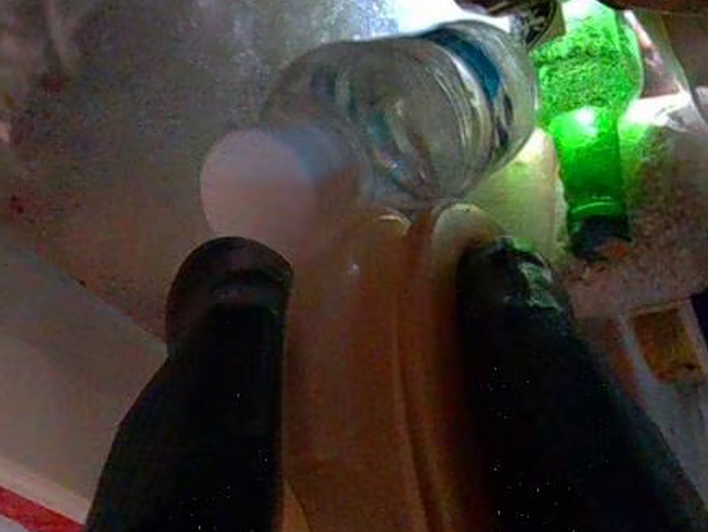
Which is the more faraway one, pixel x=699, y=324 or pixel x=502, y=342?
Pixel x=699, y=324.
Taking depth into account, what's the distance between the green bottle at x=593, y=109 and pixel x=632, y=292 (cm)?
9.3 centimetres.
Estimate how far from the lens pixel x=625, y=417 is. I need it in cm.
6.3 centimetres.
